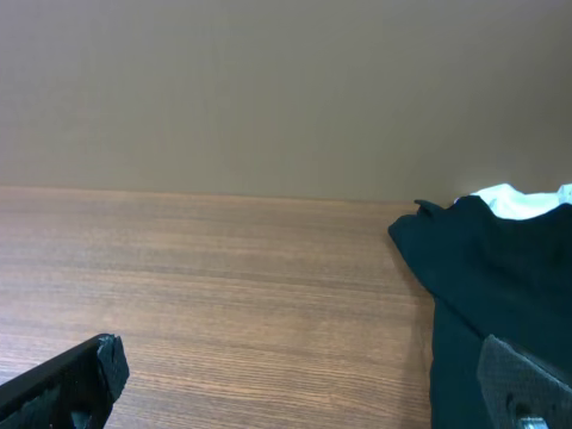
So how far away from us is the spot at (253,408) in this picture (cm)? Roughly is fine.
It's 30 cm away.
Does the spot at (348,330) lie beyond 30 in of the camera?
nope
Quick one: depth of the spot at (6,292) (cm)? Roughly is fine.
Somewhere near 43 cm.
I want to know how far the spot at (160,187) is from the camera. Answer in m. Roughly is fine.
It's roughly 0.67 m from the lens.
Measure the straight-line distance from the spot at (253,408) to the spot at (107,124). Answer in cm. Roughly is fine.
Around 51 cm, point to point.
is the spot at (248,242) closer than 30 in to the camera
yep
